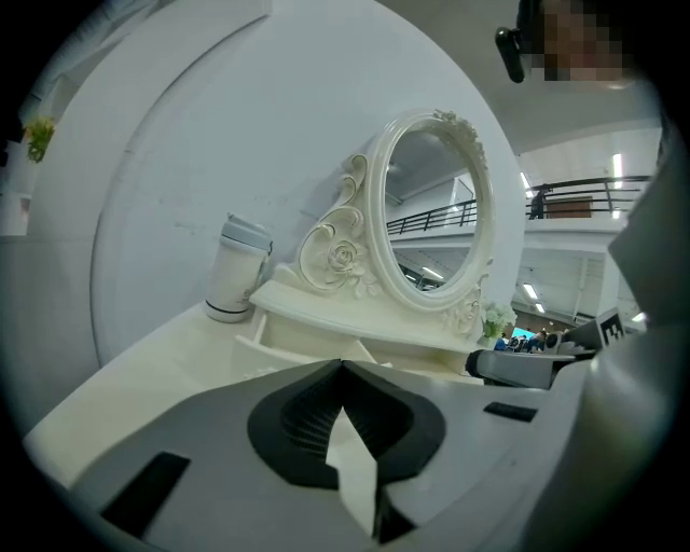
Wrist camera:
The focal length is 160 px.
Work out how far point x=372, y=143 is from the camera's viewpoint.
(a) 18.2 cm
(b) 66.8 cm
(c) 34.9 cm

(c)

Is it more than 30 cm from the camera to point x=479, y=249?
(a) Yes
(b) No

(a)

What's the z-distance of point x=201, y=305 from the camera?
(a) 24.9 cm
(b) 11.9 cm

(a)

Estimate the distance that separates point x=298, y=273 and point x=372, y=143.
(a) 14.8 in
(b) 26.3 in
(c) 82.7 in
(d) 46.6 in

(a)

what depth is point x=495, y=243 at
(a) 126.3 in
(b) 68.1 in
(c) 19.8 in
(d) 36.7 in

(c)

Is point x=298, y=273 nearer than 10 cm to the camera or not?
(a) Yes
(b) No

(b)

